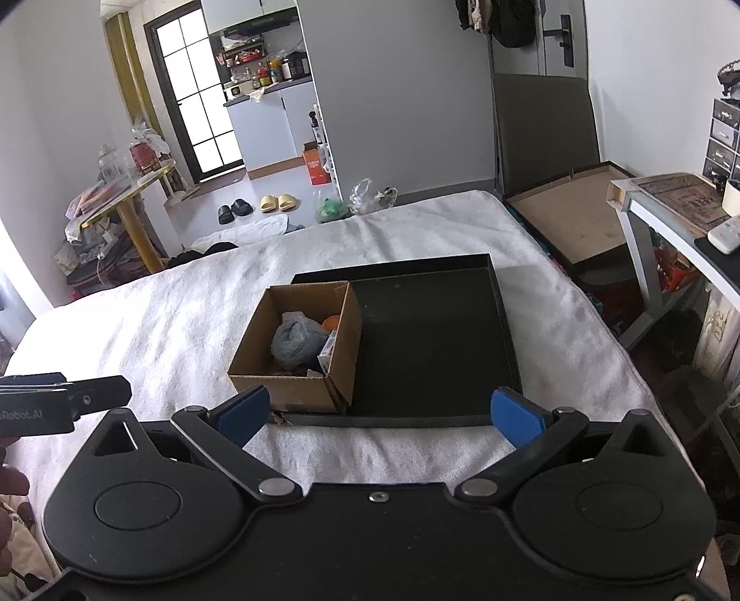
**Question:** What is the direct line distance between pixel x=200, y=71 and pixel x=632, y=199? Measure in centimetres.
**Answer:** I'd say 350.9 cm.

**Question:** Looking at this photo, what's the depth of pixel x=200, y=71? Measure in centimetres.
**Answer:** 237.0 cm.

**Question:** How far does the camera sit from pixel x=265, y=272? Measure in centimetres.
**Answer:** I'd say 81.3 cm.

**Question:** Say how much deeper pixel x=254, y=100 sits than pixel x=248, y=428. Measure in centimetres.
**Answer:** Pixel x=254, y=100 is farther by 220.4 cm.

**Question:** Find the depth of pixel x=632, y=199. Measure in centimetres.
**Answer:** The depth is 40.0 cm.

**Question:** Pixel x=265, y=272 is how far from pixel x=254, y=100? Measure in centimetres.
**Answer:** Around 229.3 cm, point to point.

